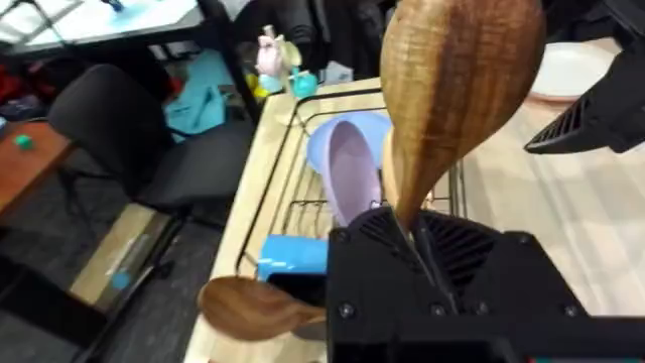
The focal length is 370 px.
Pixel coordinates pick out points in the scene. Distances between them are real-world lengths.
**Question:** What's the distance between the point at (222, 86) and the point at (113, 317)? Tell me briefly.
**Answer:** Straight line: 1.29 m.

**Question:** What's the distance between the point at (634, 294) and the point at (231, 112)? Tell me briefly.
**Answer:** Straight line: 1.85 m.

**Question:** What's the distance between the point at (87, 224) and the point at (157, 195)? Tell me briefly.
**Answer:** Straight line: 0.94 m.

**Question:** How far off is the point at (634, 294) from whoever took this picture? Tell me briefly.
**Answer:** Estimated at 0.44 m.

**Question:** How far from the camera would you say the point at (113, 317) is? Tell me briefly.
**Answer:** That's 1.61 m.

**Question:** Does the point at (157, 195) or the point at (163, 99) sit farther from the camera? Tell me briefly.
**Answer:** My answer is the point at (163, 99).

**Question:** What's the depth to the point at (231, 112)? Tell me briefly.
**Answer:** The camera is 1.99 m from the point at (231, 112).

